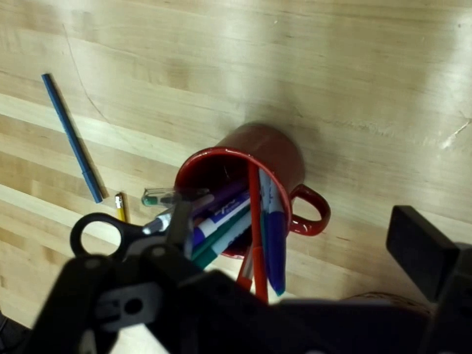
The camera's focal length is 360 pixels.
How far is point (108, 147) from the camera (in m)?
0.39
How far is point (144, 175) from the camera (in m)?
0.39
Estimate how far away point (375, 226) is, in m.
0.31
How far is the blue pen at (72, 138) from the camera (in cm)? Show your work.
Real size ~ 15.0 cm
Edges: (44, 73), (100, 202)
Apparent size = sqrt((100 - 44)**2 + (202 - 73)**2) = 141 px
Depth = focal length * real size / apparent size = 360 * 15.0 / 141 = 38.3 cm
